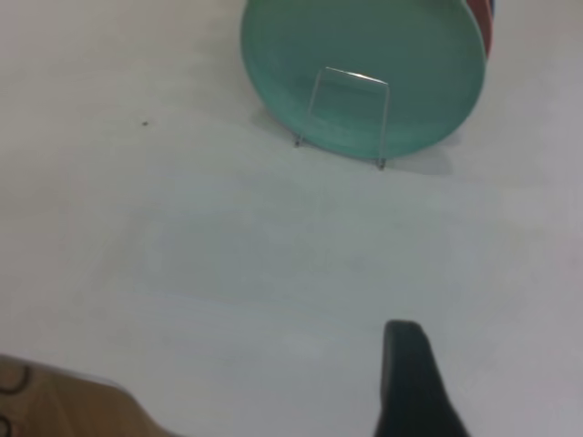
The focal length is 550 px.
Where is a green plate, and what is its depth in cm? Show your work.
Position in the image: (364, 73)
Opposite edges: (252, 83), (483, 83)
Span in pixels = 483 − 252 = 231 px
Real span ≈ 20.5 cm
Distance from the camera = focal length × real span / span in pixels = 550 × 20.5 / 231 = 48.8 cm
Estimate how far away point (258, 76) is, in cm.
52.3
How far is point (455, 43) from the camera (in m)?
0.45
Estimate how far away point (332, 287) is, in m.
0.47
